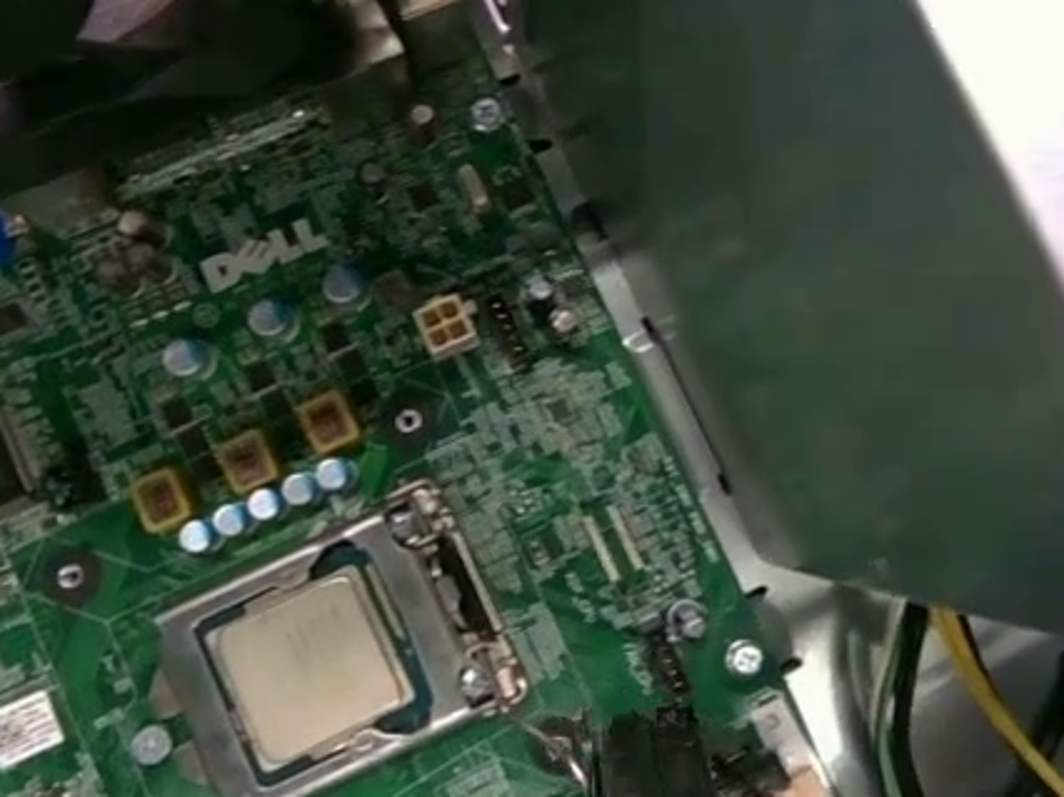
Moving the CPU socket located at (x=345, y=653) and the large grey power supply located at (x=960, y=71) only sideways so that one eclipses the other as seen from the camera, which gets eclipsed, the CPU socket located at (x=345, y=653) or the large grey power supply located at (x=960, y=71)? the CPU socket
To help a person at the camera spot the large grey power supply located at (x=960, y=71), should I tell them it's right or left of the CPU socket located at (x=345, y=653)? right
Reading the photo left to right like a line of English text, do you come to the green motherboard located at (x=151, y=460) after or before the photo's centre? before
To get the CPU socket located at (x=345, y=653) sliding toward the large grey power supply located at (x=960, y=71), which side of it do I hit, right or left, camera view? left
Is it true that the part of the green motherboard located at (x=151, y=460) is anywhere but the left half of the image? no
